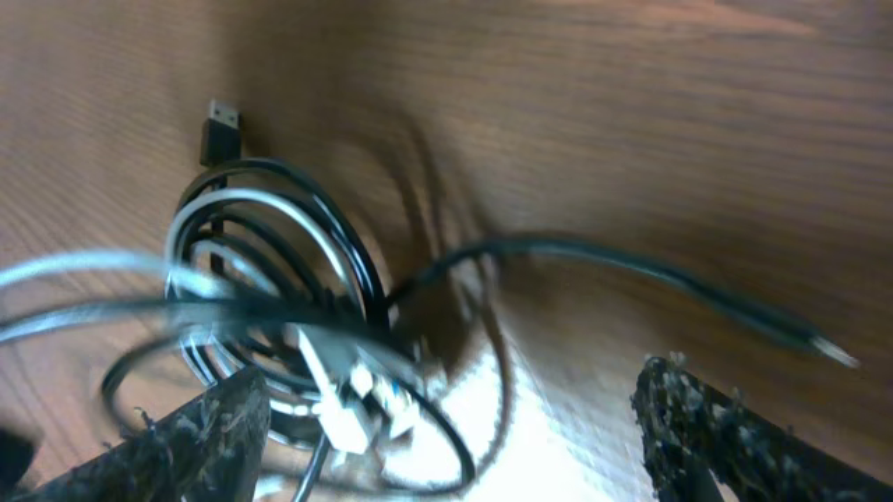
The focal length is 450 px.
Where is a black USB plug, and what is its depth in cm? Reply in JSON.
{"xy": [221, 134], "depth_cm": 19.0}
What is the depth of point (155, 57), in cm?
23.6
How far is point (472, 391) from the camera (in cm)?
14.5
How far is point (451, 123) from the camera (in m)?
0.15
